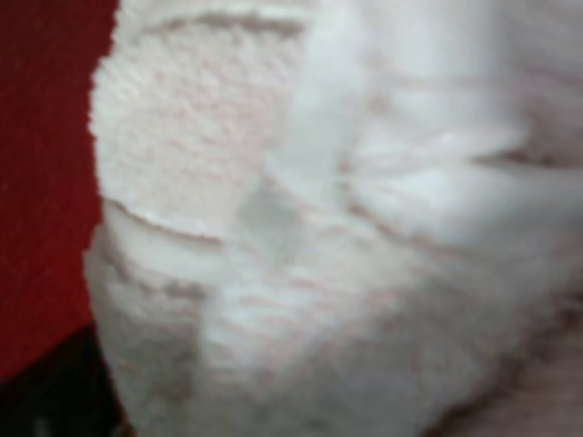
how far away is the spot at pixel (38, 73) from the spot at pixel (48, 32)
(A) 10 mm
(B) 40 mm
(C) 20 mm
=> A
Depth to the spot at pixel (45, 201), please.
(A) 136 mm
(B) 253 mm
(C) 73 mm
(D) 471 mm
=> A
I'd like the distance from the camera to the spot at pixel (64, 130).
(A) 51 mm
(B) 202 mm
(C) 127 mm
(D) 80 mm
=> C
